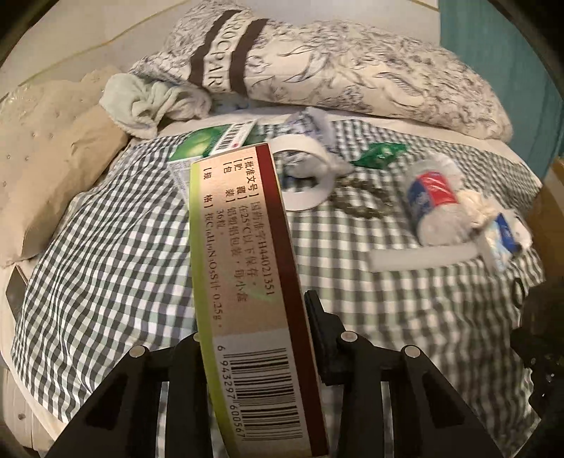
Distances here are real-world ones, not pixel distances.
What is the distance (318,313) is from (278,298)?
0.034 m

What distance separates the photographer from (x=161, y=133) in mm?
474

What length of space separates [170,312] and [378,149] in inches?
12.38

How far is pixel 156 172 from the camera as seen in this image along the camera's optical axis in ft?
1.033

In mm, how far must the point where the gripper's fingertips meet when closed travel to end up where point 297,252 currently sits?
72

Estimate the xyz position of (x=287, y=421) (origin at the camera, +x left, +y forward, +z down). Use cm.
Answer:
(-0.5, 5.4, 6.0)

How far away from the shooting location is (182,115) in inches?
19.12

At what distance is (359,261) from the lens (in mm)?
183

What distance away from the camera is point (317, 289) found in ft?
0.562

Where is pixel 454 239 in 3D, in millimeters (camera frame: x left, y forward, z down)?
(-198, 178, -3)

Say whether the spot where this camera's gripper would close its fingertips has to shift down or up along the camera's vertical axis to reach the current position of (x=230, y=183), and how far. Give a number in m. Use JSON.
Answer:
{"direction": "up", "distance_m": 0.058}

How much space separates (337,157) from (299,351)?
0.224m

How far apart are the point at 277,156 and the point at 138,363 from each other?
0.990 feet

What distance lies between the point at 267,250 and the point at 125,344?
0.175m

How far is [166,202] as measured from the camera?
0.257 meters

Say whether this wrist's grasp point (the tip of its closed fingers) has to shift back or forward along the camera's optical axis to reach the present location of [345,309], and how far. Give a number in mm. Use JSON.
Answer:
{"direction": "forward", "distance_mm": 28}

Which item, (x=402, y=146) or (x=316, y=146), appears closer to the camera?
(x=316, y=146)

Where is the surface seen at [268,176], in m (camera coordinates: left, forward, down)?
(0.002, 0.083, -0.026)

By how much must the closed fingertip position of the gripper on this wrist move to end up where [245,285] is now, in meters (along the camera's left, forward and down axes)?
(0.009, -0.059, -0.020)

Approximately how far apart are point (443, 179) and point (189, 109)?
0.577 m

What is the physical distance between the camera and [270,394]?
5.9cm

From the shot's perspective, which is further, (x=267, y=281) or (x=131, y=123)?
(x=131, y=123)

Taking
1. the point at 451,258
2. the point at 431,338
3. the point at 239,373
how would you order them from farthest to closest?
the point at 451,258 > the point at 431,338 > the point at 239,373

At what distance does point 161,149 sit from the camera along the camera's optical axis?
33.9cm

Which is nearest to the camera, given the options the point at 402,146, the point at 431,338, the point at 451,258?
the point at 431,338

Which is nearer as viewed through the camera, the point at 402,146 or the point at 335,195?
the point at 335,195

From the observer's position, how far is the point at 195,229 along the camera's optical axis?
0.079 m
